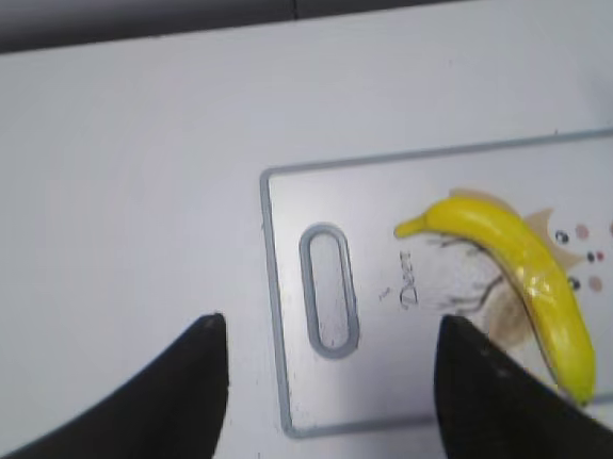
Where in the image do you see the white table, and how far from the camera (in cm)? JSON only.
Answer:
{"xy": [117, 189], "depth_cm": 46.9}

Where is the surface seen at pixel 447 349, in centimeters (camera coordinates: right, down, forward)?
(3.0, 2.5, 11.1)

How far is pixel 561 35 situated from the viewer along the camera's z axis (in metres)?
0.454

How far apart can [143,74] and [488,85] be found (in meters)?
0.312

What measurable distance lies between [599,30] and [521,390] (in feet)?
1.549

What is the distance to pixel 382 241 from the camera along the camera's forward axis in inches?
17.07

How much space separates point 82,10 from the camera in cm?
50.2

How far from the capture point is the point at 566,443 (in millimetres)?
71

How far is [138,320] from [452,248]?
0.268m

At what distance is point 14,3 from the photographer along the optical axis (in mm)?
488

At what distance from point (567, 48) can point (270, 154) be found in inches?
10.87

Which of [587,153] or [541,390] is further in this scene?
[587,153]

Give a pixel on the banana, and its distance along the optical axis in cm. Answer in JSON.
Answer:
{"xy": [516, 275], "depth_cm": 39.2}

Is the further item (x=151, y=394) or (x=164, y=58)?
(x=164, y=58)

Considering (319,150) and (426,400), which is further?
(319,150)

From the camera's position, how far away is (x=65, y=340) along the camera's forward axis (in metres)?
0.448

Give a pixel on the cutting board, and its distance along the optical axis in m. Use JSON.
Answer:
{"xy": [288, 371], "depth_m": 0.423}

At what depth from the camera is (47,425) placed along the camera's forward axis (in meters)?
0.437

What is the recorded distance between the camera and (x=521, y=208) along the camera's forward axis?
1.402 ft

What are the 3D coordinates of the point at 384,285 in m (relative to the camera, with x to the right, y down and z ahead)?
(0.064, 0.046, 0.427)
